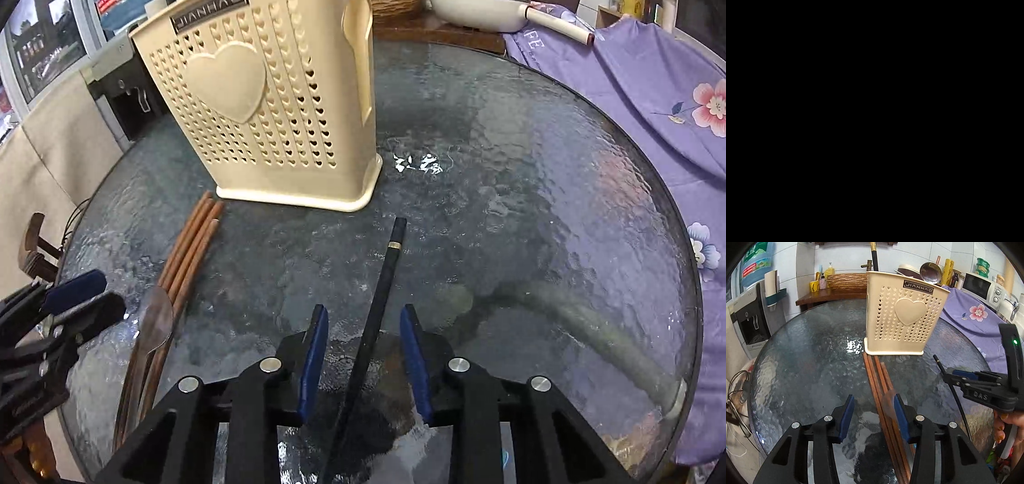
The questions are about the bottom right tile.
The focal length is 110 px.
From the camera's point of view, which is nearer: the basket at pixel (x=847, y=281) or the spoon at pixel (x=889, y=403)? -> Looks like the spoon.
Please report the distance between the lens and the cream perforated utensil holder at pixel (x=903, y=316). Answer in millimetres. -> Estimated at 171 mm.
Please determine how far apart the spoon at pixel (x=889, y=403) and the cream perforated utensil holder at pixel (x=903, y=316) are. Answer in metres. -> Looks like 0.139 m.
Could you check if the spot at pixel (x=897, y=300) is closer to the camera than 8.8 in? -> Yes
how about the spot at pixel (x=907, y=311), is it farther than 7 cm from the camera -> Yes
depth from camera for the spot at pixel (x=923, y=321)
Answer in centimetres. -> It's about 18.5 cm away.
